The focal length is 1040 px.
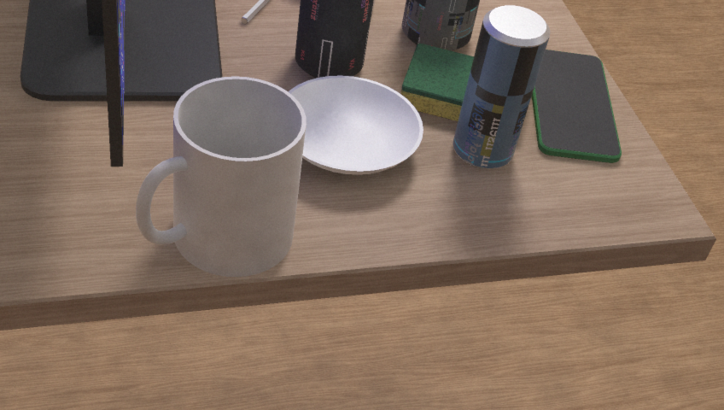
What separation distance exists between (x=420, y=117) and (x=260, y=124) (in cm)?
19.8

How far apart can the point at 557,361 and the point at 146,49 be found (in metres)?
1.002

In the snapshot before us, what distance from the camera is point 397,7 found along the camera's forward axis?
3.426 ft

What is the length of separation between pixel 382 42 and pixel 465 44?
80mm

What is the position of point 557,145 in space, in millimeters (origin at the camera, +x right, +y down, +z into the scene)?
(169, -52, 905)

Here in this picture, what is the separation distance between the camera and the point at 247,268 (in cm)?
75.7

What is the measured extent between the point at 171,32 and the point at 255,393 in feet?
2.517

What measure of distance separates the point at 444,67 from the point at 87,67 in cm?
31.4

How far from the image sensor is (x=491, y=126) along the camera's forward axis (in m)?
0.846

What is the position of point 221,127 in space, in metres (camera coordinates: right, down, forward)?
(-0.104, -0.057, 0.772)

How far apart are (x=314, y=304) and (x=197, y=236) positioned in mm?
987

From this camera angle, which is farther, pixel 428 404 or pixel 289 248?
pixel 428 404

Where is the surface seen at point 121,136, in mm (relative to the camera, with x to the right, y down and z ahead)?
(-155, -44, 673)

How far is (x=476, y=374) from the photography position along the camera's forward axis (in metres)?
1.655

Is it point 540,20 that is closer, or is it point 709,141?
point 540,20

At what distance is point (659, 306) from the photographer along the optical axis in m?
1.813

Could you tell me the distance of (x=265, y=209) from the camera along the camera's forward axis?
2.367 feet

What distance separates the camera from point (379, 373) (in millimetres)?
1632

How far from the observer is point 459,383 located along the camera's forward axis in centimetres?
163.8

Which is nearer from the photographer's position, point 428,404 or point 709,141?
point 428,404

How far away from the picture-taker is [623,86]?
2274 millimetres

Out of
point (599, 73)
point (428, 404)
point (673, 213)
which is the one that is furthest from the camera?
point (428, 404)

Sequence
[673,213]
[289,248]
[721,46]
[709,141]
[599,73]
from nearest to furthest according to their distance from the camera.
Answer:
[289,248] < [673,213] < [599,73] < [709,141] < [721,46]
